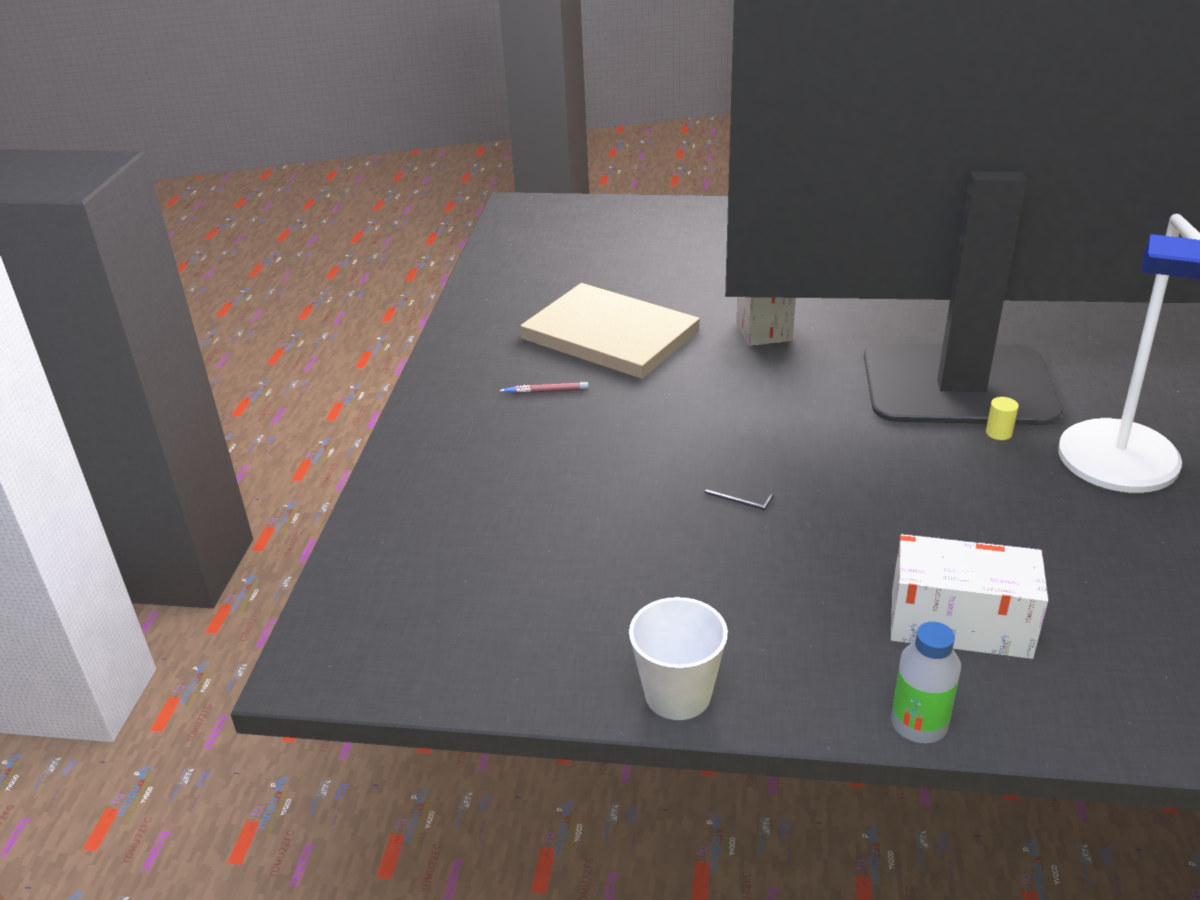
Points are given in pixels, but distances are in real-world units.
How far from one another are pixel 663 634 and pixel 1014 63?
69.3 centimetres

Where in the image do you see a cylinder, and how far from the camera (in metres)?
(1002, 418), 1.309 metres

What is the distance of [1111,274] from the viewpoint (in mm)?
1312

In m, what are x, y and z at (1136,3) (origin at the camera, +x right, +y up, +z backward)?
(0.532, 0.443, -1.141)

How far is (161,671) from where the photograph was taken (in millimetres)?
2056

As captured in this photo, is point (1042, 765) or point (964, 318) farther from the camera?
point (964, 318)

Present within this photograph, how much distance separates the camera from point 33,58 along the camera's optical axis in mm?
3623

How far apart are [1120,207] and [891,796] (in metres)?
0.964

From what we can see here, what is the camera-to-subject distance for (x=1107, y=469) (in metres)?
1.245

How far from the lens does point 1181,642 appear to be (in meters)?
1.060

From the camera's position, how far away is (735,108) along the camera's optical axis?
1.242 meters

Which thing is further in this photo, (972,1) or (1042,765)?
(972,1)

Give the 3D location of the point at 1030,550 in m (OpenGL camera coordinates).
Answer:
(0.397, -0.093, -1.060)

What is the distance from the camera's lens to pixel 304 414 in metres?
2.713

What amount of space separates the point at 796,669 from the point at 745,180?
55.6 cm

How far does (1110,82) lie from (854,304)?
47.8cm

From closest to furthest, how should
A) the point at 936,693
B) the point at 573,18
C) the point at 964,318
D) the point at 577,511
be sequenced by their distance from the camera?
the point at 936,693 < the point at 577,511 < the point at 964,318 < the point at 573,18

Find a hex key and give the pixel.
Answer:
[741, 501]

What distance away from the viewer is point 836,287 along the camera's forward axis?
4.447 ft
